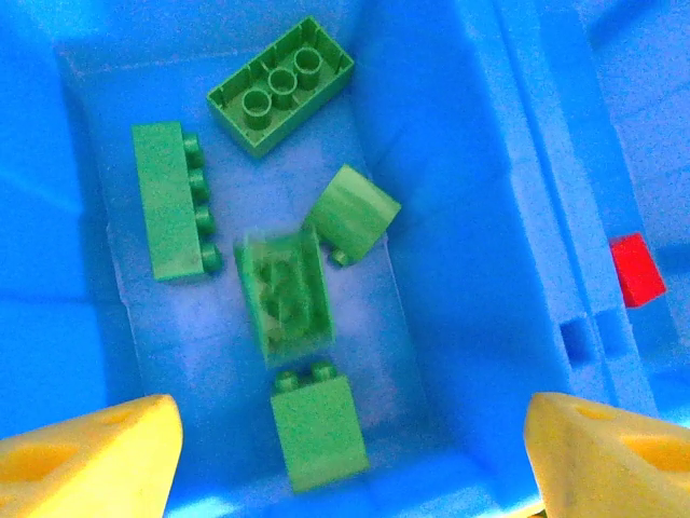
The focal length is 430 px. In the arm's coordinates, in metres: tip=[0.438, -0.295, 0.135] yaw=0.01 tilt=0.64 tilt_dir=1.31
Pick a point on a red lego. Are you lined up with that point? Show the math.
Red lego: pixel (640, 280)
Going straight down, the gripper lands at: (312, 376)
Gap right in the image ≈ 0.163 m
Gap up in the image ≈ 0.042 m
Image right, in the arm's axes = (cos(yaw), sin(yaw)) = (cos(0.01), sin(0.01)) = (1.000, 0.010)
Image up, in the arm's axes = (-sin(yaw), cos(yaw)) = (-0.010, 1.000)
Move = gap right × image right + gap up × image up = 0.163 × (1.000, 0.010) + 0.042 × (-0.010, 1.000) = (0.163, 0.044) m
Target = tip + move = (0.438, -0.295) + (0.163, 0.044) = (0.601, -0.251) m
Distance to move = √(0.163² + 0.044²) = 0.169 m
Lined up (within 0.02 m)? 0.169 ≥ 0.02, so no
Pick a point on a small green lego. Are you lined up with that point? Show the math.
Small green lego: pixel (315, 414)
Going straight down, the gripper lands at: (312, 376)
Gap right in the image ≈ 0.001 m
Gap up in the image ≈ -0.014 m
Image right, in the arm's axes = (cos(yaw), sin(yaw)) = (cos(0.01), sin(0.01)) = (1.000, 0.010)
Image up, in the arm's axes = (-sin(yaw), cos(yaw)) = (-0.010, 1.000)
Move = gap right × image right + gap up × image up = 0.001 × (1.000, 0.010) + (-0.014) × (-0.010, 1.000) = (0.001, -0.014) m
Target = tip + move = (0.438, -0.295) + (0.001, -0.014) = (0.439, -0.309) m
Distance to move = √(0.001² + (-0.014)²) = 0.014 m
Lined up (within 0.02 m)? 0.014 < 0.02, so yes
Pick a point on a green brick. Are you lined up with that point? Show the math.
Green brick: pixel (291, 80)
Going straight down, the gripper lands at: (312, 376)
Gap right in the image ≈ -0.011 m
Gap up in the image ≈ 0.130 m
Image right, in the arm's axes = (cos(yaw), sin(yaw)) = (cos(0.01), sin(0.01)) = (1.000, 0.010)
Image up, in the arm's axes = (-sin(yaw), cos(yaw)) = (-0.010, 1.000)
Move = gap right × image right + gap up × image up = -0.011 × (1.000, 0.010) + 0.130 × (-0.010, 1.000) = (-0.012, 0.130) m
Target = tip + move = (0.438, -0.295) + (-0.012, 0.130) = (0.426, -0.165) m
Distance to move = √((-0.012)² + 0.130²) = 0.131 m
Lined up (within 0.02 m)? 0.131 ≥ 0.02, so no
